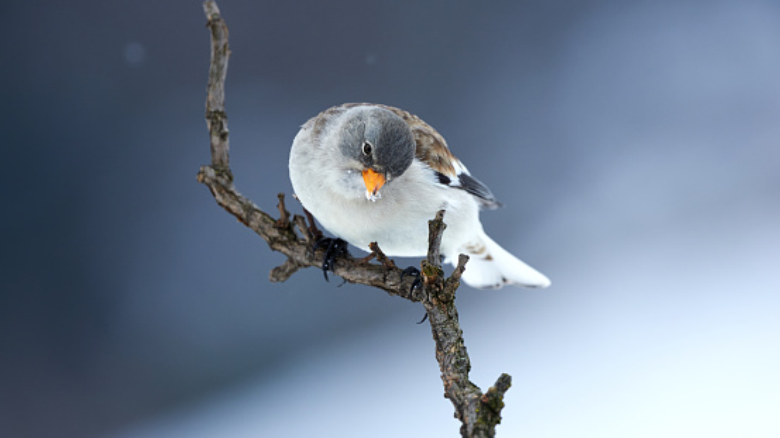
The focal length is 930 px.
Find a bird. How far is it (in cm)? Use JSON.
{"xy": [397, 190], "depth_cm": 41.1}
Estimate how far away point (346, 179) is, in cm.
40.5
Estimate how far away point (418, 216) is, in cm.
41.5
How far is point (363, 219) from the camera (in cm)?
40.6
